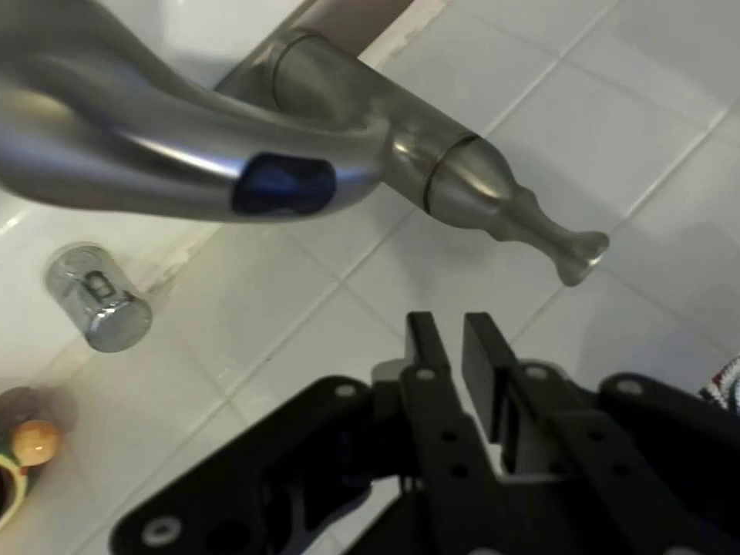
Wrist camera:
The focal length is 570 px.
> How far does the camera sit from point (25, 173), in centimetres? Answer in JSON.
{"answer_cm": 12.8}
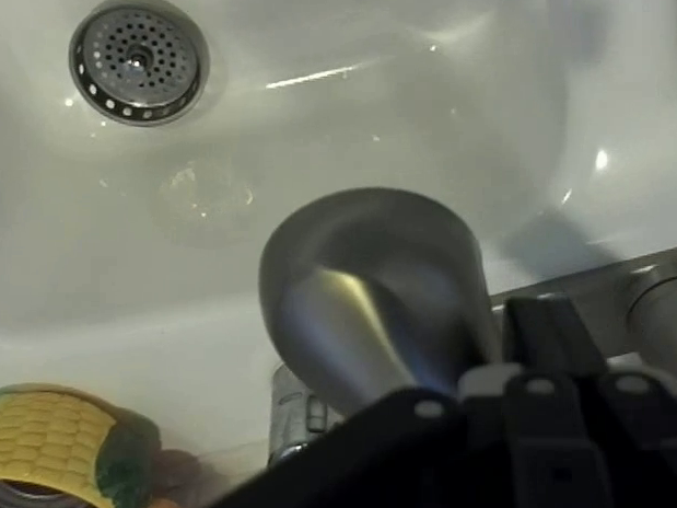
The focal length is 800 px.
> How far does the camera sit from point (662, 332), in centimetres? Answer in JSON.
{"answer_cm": 36.9}
